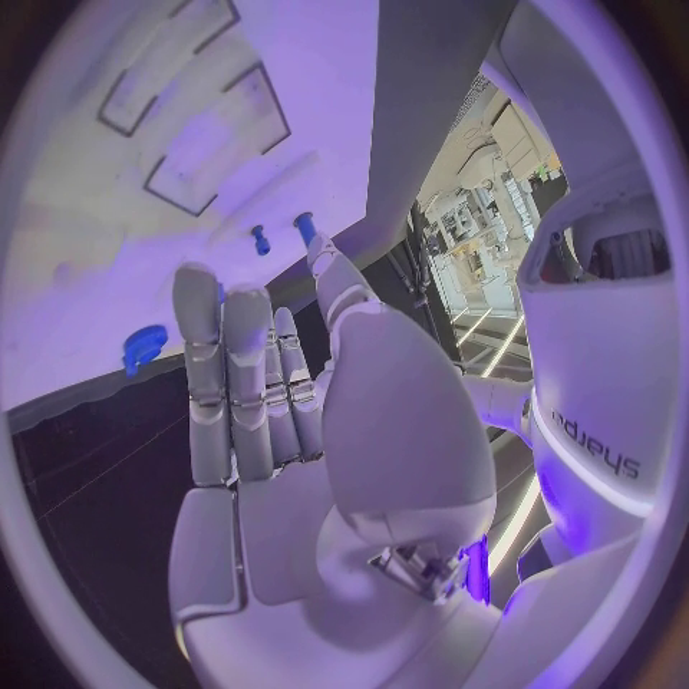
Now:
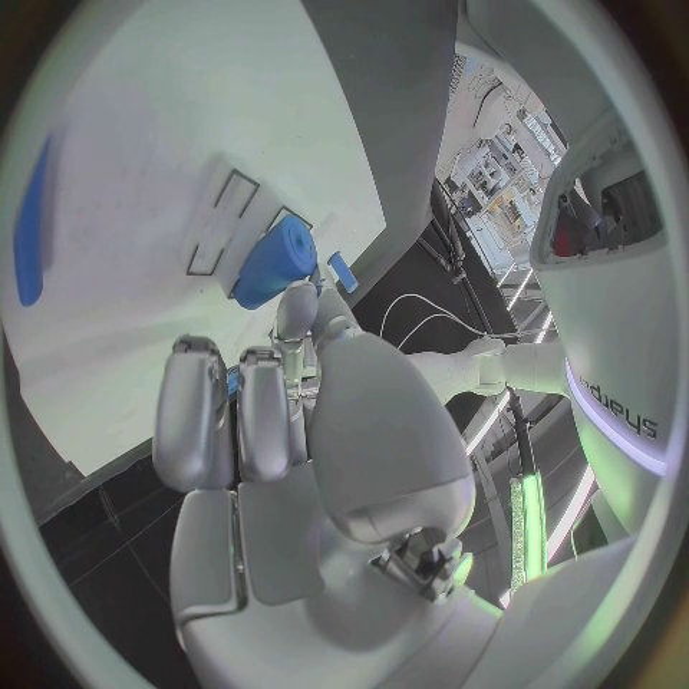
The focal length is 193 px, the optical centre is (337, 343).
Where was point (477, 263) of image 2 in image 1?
[436, 297]
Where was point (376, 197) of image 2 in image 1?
[369, 171]
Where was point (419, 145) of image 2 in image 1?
[424, 139]
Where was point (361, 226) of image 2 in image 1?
[343, 198]
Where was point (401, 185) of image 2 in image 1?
[394, 175]
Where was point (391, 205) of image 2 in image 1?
[377, 194]
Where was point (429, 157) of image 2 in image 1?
[427, 160]
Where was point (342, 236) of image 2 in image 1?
[322, 198]
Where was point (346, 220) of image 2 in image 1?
[332, 179]
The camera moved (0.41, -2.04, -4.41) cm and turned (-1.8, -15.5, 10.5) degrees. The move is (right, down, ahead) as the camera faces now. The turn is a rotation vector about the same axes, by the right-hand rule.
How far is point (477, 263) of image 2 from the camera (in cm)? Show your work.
Same point in image 1: (436, 297)
Lens distortion: too large to triangulate
Estimated depth: about 120.4 cm
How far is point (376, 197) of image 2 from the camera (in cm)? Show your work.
Same point in image 1: (369, 171)
Lens distortion: too large to triangulate
Estimated depth: about 19.9 cm
